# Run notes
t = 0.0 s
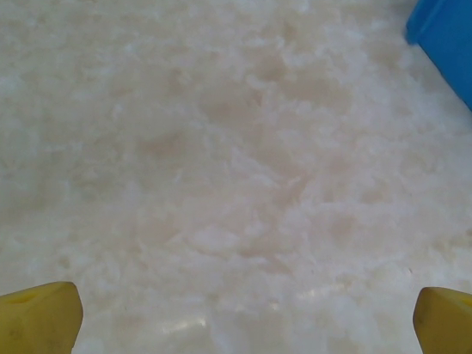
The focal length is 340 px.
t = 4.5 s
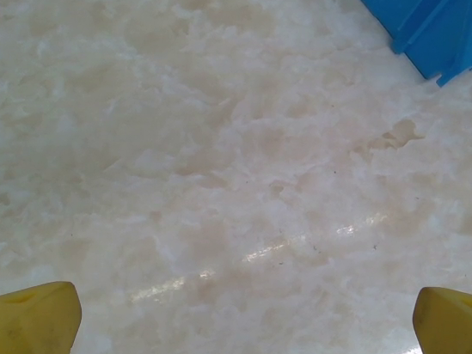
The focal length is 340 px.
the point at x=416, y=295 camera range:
316mm
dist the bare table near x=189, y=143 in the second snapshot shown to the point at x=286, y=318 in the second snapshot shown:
194mm
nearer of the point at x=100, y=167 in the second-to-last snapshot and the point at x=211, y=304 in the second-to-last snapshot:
the point at x=211, y=304 in the second-to-last snapshot
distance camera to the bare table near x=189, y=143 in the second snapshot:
348mm
